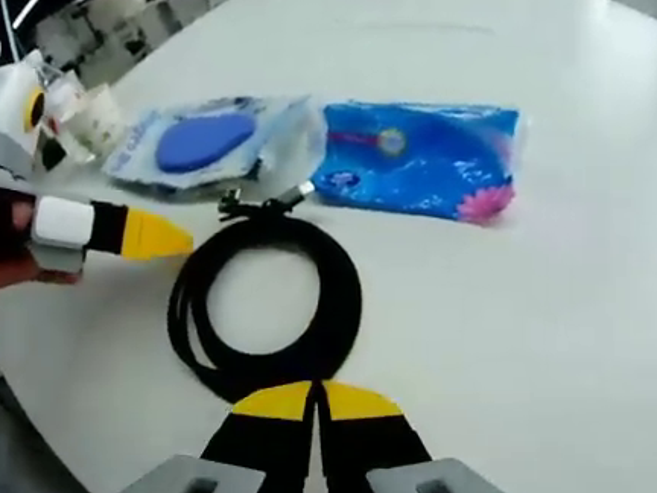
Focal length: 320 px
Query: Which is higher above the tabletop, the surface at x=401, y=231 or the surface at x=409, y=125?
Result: the surface at x=409, y=125
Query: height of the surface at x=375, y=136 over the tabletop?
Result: ~1.9 centimetres
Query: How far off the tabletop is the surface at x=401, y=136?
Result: ~1.8 centimetres
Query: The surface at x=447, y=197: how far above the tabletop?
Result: ~0.0 centimetres
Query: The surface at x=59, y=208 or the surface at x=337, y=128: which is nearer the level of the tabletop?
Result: the surface at x=337, y=128
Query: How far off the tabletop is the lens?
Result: ~14.7 centimetres
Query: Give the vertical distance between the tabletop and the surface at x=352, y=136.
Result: ~2.0 centimetres
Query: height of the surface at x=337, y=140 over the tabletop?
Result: ~1.9 centimetres
